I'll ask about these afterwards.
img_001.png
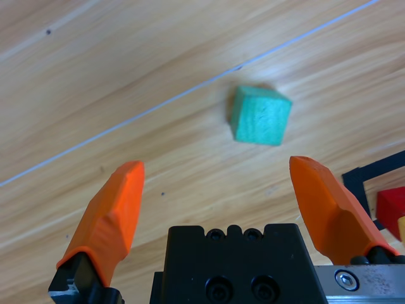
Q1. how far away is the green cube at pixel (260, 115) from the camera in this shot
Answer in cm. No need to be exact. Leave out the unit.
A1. 20

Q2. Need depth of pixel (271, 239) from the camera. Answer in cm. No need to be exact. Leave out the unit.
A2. 7

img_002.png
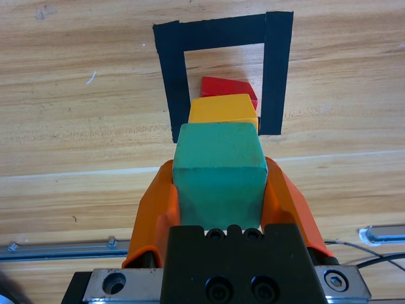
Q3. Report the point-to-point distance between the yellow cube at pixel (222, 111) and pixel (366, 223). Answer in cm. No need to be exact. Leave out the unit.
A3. 27

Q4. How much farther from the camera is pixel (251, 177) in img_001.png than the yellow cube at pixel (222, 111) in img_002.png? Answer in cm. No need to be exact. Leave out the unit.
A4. 12

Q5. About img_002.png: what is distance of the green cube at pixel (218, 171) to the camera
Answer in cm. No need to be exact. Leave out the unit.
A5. 11

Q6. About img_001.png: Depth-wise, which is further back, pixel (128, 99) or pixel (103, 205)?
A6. pixel (128, 99)

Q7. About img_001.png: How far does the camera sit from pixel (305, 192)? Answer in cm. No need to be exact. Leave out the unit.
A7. 12

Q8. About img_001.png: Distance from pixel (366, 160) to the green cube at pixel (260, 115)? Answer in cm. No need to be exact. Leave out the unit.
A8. 15

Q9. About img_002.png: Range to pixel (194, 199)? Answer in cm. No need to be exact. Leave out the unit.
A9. 12

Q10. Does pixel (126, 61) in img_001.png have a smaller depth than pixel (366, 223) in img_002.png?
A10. yep

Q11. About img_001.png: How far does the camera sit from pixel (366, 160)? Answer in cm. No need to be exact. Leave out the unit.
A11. 27

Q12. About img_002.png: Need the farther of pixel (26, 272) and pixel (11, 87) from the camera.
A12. pixel (26, 272)

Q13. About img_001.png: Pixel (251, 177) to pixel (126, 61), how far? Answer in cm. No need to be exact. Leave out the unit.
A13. 17

